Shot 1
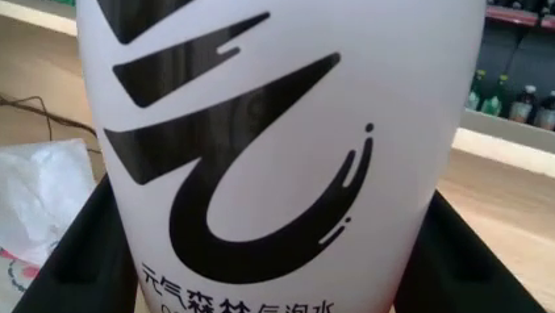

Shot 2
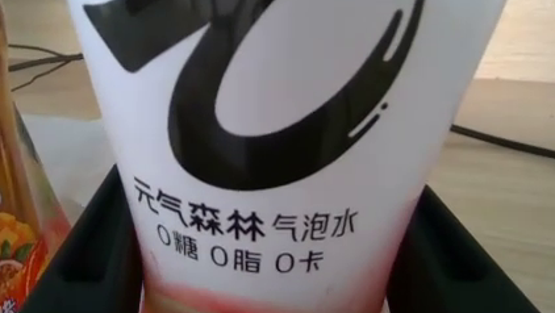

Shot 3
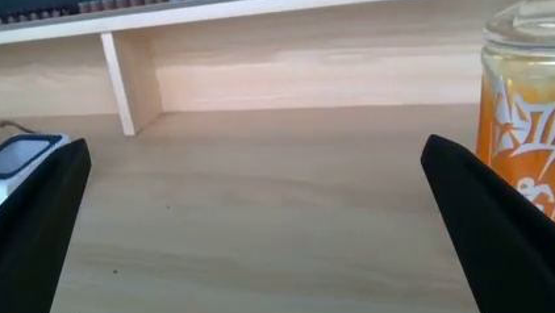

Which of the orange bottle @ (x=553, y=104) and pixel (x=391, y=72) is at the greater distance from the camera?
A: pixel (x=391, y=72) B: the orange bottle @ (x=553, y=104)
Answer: A
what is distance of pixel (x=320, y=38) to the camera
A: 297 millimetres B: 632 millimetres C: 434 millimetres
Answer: B
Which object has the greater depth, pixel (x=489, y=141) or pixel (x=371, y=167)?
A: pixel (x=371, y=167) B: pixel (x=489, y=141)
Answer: A
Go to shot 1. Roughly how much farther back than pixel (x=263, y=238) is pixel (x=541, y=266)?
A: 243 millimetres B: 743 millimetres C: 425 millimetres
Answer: C
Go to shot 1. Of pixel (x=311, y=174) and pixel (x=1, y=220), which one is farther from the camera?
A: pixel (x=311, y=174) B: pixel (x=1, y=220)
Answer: B
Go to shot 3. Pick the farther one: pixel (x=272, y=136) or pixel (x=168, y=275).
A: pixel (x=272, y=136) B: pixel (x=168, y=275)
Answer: A
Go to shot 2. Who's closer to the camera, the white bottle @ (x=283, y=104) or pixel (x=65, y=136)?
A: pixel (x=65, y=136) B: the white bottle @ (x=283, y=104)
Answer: B
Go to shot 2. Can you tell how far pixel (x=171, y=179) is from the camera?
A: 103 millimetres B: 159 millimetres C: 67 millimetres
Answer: C
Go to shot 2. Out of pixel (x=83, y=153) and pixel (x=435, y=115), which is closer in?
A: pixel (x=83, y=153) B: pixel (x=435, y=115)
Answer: B
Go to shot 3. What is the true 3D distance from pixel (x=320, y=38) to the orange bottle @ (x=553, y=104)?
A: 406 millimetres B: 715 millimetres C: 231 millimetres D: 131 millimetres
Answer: A
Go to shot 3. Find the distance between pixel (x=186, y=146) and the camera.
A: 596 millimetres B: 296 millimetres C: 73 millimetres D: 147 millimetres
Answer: A
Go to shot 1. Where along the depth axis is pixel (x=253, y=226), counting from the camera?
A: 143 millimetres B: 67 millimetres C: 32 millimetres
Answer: B
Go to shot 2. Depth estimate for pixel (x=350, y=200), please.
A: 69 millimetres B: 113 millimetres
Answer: A
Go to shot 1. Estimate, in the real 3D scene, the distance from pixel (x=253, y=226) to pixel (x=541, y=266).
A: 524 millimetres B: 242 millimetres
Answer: A
